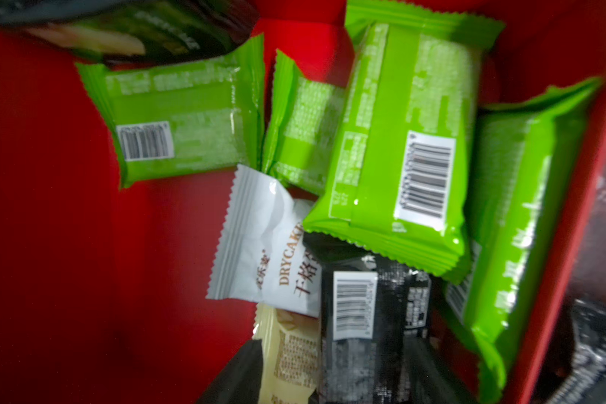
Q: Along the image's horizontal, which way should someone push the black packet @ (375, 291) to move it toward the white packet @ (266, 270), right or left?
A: Left
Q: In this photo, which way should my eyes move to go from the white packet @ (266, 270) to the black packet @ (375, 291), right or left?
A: Right
